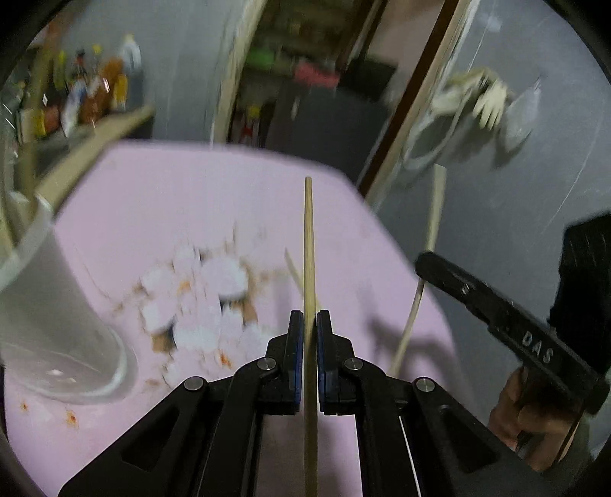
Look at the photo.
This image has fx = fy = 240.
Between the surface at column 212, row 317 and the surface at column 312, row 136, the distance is 1138 mm.
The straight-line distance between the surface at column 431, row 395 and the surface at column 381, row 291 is 196 mm.
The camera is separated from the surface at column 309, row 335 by 117 mm.
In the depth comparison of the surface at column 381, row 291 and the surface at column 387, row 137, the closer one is the surface at column 381, row 291.
